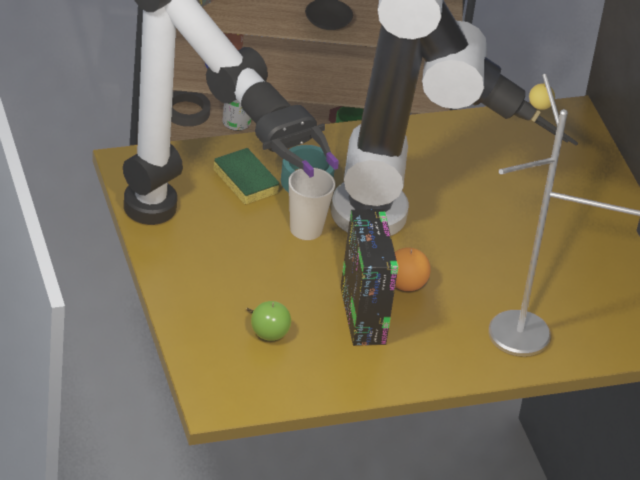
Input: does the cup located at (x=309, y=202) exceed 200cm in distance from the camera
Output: Yep
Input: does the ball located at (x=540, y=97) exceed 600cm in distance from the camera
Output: Nope
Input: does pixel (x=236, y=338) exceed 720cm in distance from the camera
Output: Nope
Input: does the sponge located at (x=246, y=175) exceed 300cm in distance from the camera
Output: Yep
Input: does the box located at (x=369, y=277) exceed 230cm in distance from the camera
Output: Yep
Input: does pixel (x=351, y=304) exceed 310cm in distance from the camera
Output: Yep
